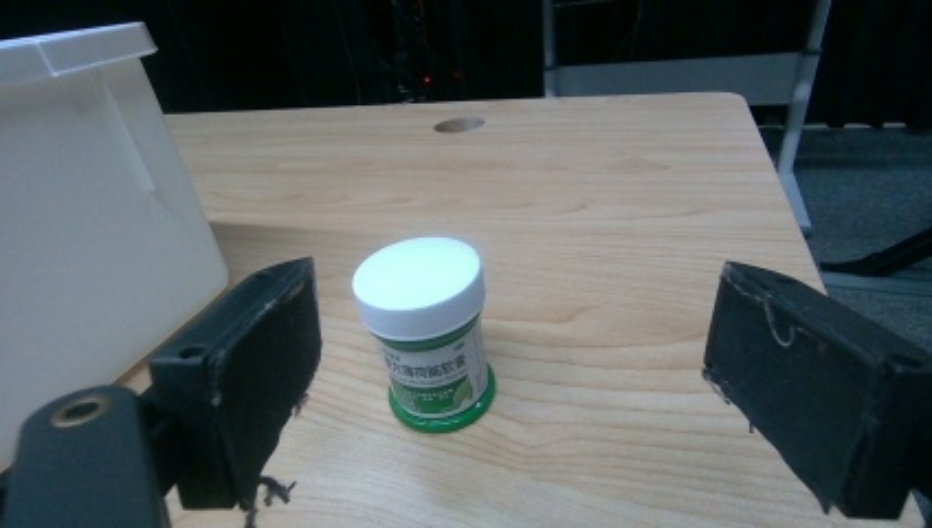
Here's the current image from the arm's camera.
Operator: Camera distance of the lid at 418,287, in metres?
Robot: Somewhere near 0.142 metres.
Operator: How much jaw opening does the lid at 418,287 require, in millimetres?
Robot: The lid at 418,287: about 38 millimetres.
